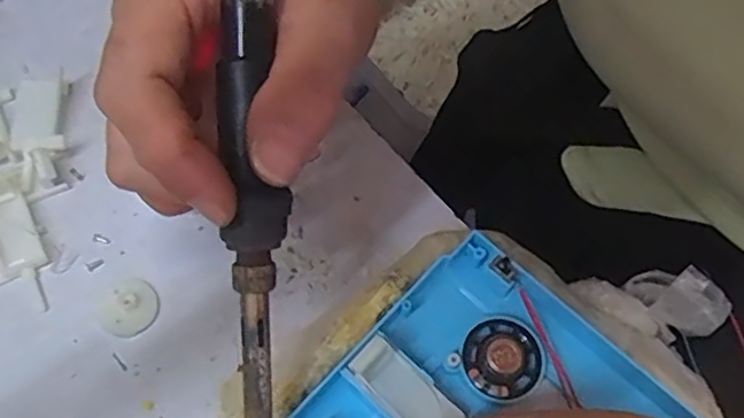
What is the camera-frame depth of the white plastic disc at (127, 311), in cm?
27.5
